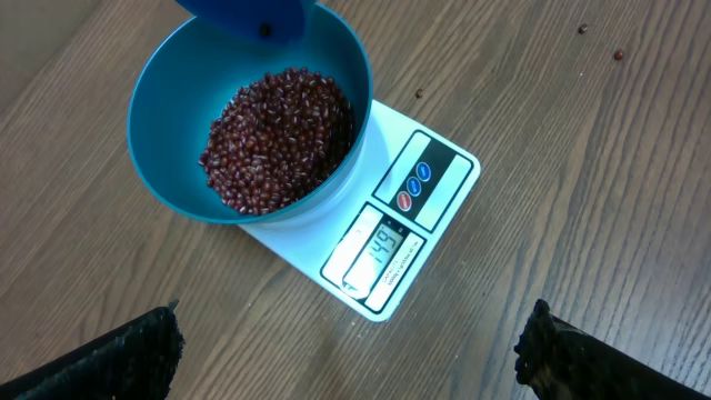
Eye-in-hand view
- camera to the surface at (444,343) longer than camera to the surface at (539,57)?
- no
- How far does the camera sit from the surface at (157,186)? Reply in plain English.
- Estimated at 226mm.
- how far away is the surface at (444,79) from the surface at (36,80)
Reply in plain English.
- 454mm or so.
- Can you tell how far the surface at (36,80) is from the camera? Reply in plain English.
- 407mm.
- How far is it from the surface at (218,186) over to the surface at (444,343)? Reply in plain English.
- It comes to 207mm.
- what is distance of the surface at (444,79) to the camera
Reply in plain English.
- 328mm or so.
